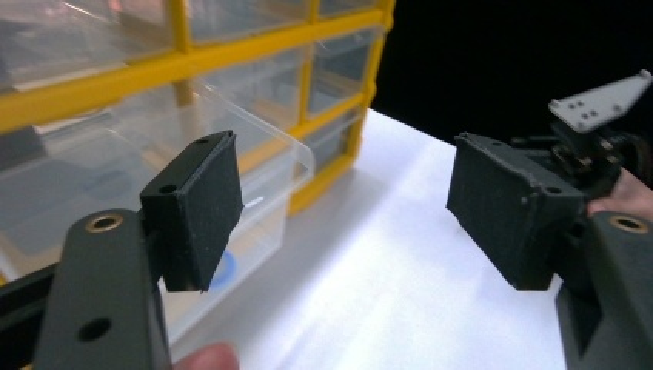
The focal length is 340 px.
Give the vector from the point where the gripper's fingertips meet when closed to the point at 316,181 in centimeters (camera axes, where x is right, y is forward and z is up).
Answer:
(-1.7, 31.2, 0.0)

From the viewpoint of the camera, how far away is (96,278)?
0.191 ft

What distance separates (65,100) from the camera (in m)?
0.14

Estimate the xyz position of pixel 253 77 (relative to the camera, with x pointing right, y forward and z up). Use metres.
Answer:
(-0.051, 0.234, 0.075)

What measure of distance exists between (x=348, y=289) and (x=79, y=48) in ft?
0.93

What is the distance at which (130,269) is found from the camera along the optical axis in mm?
61

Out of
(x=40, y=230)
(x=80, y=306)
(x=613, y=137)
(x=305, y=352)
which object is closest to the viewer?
(x=80, y=306)

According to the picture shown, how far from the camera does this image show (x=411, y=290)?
34.7cm

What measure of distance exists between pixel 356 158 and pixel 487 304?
245 mm

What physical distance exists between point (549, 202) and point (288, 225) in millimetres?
330

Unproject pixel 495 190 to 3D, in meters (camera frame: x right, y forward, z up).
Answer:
(0.046, 0.092, -0.001)

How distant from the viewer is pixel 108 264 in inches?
2.42

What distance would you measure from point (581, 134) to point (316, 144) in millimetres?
262

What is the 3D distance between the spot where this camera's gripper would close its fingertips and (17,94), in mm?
135

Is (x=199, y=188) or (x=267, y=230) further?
(x=267, y=230)

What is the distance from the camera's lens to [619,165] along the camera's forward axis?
0.32m

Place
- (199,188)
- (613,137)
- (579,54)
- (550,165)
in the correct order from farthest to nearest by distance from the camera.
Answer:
1. (579,54)
2. (550,165)
3. (613,137)
4. (199,188)

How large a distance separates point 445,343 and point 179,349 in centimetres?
23.4

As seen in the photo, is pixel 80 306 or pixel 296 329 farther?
pixel 296 329

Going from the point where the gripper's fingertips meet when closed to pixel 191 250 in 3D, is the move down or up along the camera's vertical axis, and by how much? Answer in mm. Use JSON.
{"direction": "down", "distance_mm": 21}

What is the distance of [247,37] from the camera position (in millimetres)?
224

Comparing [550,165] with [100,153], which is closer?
[100,153]

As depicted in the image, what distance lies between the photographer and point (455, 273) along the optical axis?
374mm

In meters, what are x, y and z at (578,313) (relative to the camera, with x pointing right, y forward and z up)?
(0.054, 0.071, -0.028)

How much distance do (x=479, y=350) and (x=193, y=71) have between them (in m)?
0.33

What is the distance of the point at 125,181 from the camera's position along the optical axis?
19.4 cm

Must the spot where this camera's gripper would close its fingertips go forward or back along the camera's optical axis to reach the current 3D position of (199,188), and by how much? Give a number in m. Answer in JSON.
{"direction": "back", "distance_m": 0.023}
